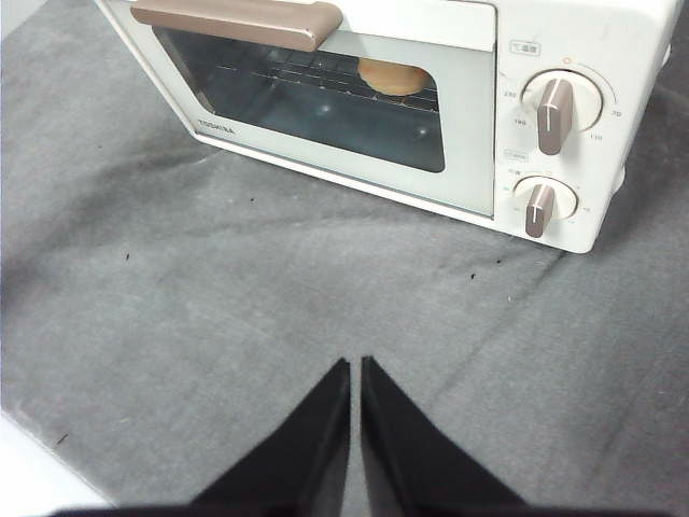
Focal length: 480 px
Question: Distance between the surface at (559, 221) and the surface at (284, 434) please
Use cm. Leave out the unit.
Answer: 26.8

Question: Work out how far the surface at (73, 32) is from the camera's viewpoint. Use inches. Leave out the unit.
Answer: 27.8

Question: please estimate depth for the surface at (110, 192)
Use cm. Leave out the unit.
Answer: 50.7

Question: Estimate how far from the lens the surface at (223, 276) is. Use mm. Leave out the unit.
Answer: 418

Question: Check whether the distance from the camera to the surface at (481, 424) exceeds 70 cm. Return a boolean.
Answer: false

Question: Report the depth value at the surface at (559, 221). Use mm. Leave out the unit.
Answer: 306

